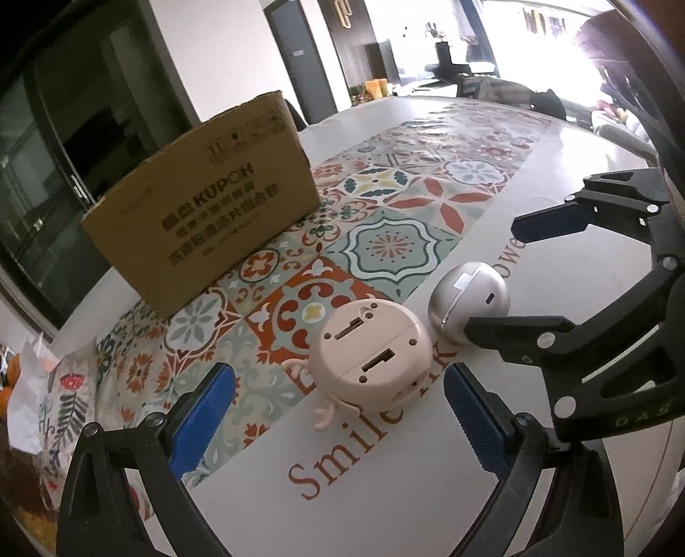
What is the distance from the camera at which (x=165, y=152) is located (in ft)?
0.549

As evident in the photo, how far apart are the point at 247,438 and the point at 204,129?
0.827 ft

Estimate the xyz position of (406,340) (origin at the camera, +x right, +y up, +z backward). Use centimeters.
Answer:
(3.6, -2.6, -13.6)

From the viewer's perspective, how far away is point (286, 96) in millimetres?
1258

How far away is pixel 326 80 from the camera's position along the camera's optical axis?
2.328 m

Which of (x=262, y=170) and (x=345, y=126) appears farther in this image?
(x=345, y=126)

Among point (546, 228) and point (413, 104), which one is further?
point (413, 104)

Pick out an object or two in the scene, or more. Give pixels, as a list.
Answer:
- windows (534,38)

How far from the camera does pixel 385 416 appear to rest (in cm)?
14.3

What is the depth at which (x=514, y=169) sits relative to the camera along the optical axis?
27.4 cm

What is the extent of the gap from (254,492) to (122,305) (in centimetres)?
37.5

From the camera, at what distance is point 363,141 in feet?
1.467

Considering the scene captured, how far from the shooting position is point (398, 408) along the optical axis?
0.144m

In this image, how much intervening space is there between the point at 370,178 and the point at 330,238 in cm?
13.1

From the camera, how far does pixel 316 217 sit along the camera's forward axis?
0.299m

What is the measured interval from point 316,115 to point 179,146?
3.775 m

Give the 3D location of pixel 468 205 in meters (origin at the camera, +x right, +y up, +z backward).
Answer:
(0.137, 0.091, -0.246)
